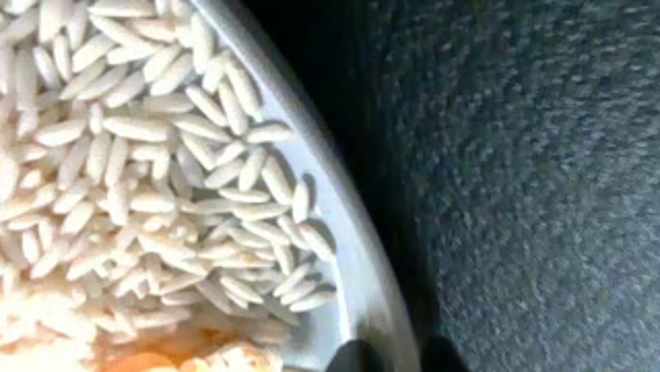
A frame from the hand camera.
(1) I'd like the distance from the camera to the surface at (592, 164).
Solution: About 78 mm
(2) What is the distance between the camera and the surface at (518, 52)?
Solution: About 72 mm
(3) So how far is the surface at (518, 52) from the surface at (592, 164)?
Solution: About 17 mm
(4) i need the depth for the surface at (149, 352)
Solution: About 99 mm
(5) What distance separates the surface at (549, 195) from the camera?
Solution: About 82 mm
